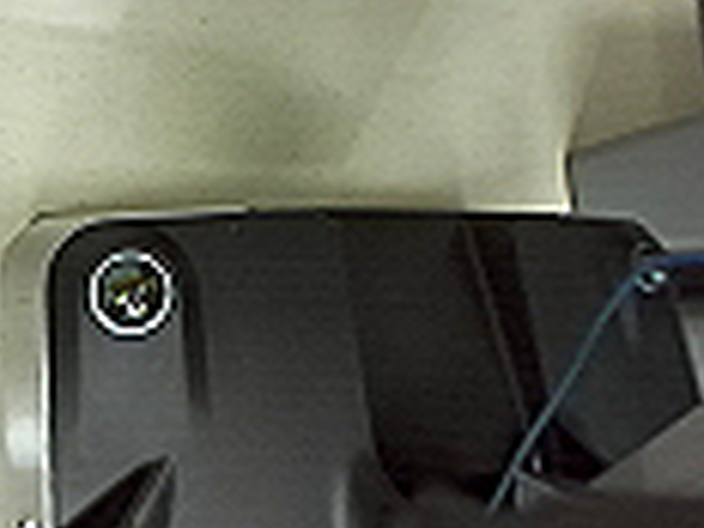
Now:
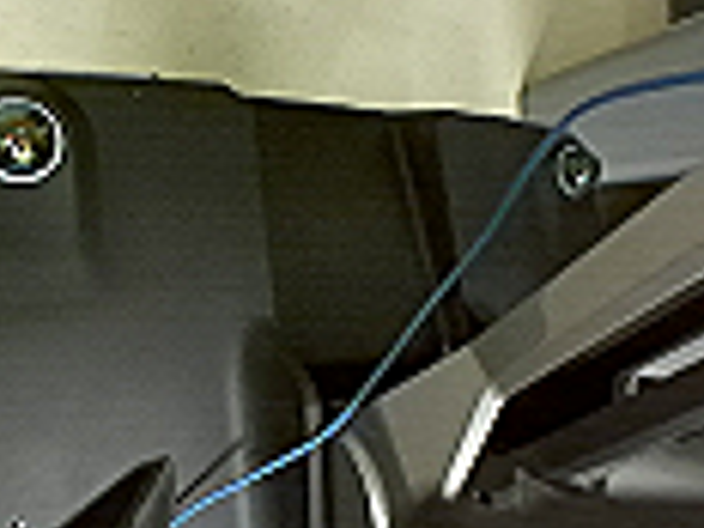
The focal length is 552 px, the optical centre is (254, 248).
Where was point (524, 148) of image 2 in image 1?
[596, 247]
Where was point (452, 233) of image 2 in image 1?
[532, 338]
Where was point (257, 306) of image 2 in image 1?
[357, 439]
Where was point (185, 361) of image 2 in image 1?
[292, 505]
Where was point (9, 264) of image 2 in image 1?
[121, 415]
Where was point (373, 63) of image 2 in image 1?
[421, 141]
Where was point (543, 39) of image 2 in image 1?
[583, 105]
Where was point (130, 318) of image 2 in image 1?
[237, 463]
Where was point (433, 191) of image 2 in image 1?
[513, 298]
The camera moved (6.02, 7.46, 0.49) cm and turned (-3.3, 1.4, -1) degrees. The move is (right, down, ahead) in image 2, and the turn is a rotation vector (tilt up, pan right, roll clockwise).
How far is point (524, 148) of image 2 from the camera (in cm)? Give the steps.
In image 1: (596, 247)
Lens distortion: small
Without the rotation = (596, 247) rotated by (3.3, -1.4, 1) degrees = (578, 221)
Disparity in y = 221 - 148 = 73 px
Pixels from centre = 221 - 248 = -27 px
Depth = (focal length · move down - pixels from centre · move ahead) / disparity = (552 · 7.46 - (-27) · 0.49) / 73 = (4117.92 - (-13.23)) / 73 = 4131.15 / 73 = 56.6 cm
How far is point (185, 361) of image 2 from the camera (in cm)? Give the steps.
In image 1: (292, 505)
Lens distortion: small
Without the rotation = (292, 505) rotated by (3.3, -1.4, 1) degrees = (274, 467)
Disparity in y = 467 - 361 = 106 px
Pixels from centre = 467 - 248 = 219 px
Depth = (focal length · move down - pixels from centre · move ahead) / disparity = (552 · 7.46 - 219 · 0.49) / 106 = (4117.92 - 107.31) / 106 = 4010.61 / 106 = 37.8 cm
